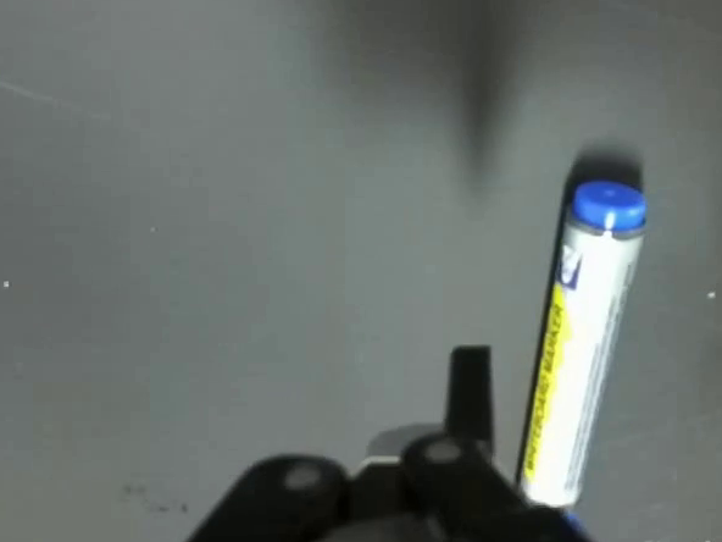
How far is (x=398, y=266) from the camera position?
0.233 meters

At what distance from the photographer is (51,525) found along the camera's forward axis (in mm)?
294

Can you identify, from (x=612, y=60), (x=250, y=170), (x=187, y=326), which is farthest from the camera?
(x=187, y=326)

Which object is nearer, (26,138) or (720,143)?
(720,143)

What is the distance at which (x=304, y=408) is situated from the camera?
260mm

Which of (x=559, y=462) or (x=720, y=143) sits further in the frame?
(x=559, y=462)

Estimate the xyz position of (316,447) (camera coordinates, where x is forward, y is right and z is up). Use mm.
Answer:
(267, -13, -52)

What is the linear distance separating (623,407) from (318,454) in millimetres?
90

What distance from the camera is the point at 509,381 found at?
24.6 centimetres

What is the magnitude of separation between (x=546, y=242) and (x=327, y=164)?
58 mm

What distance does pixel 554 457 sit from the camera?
0.236 m

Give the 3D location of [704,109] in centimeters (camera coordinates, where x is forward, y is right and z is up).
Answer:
(20.2, 8.0, 3.8)

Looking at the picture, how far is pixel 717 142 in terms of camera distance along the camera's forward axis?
0.206m

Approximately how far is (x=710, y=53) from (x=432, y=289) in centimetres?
9.0

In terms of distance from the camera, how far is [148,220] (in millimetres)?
236

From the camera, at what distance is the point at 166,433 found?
0.270 meters

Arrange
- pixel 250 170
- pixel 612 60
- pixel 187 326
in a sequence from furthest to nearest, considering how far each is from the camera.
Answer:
pixel 187 326, pixel 250 170, pixel 612 60

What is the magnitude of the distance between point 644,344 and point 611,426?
2.9cm

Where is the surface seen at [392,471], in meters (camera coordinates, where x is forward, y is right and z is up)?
(0.126, 0.005, -0.028)

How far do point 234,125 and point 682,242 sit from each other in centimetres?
11.4

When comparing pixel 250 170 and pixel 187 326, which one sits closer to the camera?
pixel 250 170

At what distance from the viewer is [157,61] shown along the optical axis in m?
0.216

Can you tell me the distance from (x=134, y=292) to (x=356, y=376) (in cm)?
6.3
